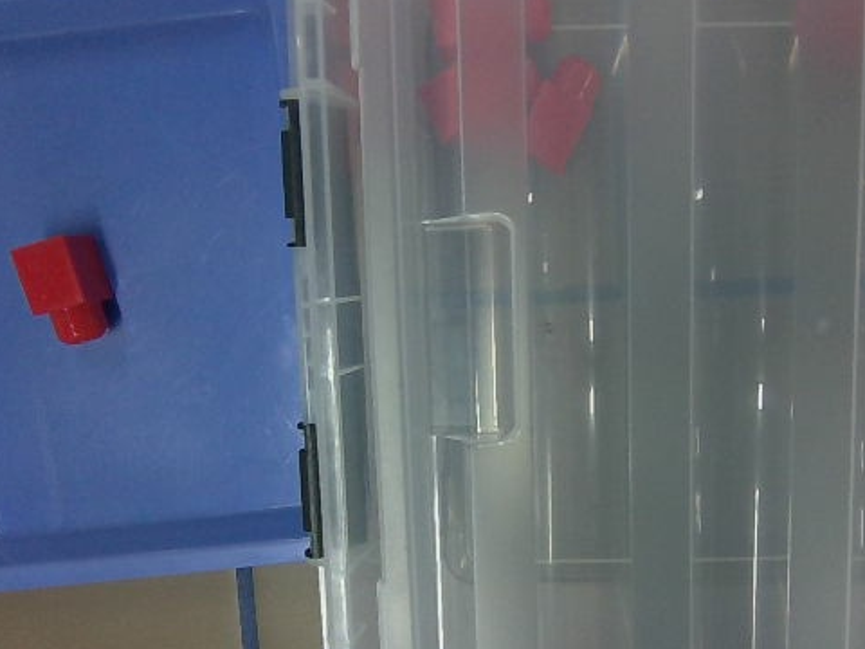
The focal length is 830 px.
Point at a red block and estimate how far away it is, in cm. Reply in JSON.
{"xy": [62, 274], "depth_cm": 45.1}
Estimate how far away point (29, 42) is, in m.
0.461
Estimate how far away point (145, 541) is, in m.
0.490
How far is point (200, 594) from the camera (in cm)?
50.5
